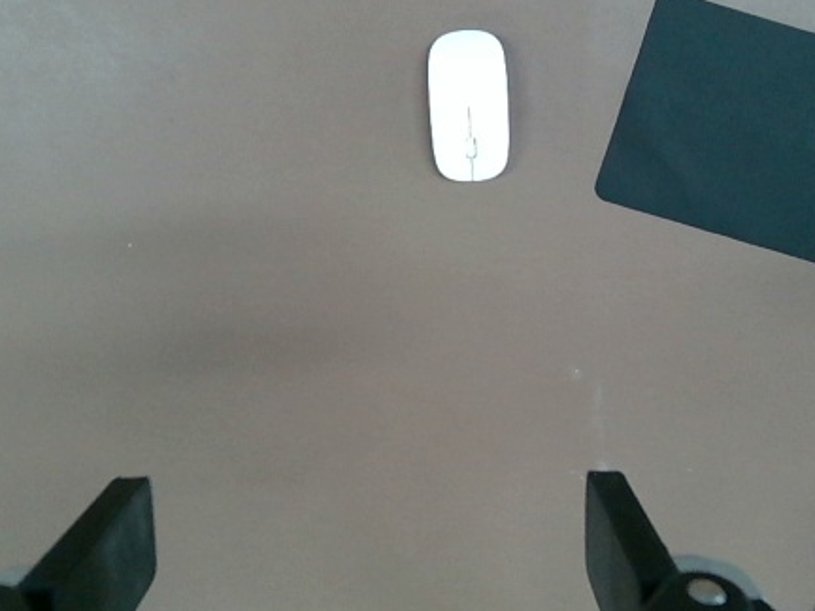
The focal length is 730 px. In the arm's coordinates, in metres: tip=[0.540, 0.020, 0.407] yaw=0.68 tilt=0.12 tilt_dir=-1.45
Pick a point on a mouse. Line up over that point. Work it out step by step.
Mouse: at (470, 82)
Where the gripper would land: (440, 188)
Error right in the picture ≈ 0.024 m
Error up in the picture ≈ 0.082 m
Picture right, in the arm's axes = (cos(yaw), sin(yaw)) = (cos(0.68), sin(0.68)) = (0.778, 0.629)
Picture up, in the arm's axes = (-sin(yaw), cos(yaw)) = (-0.629, 0.778)
Move = error right * picture right + error up * picture up = 0.024 * (0.778, 0.629) + 0.082 * (-0.629, 0.778) = (-0.033, 0.079) m
Target = tip + move = (0.540, 0.020) + (-0.033, 0.079) = (0.507, 0.099) m
Distance to move = sqrt((-0.033)^2 + 0.079^2) = 0.086 m
Lined up before the move (within 0.02 m)? 0.086 >= 0.02, so no
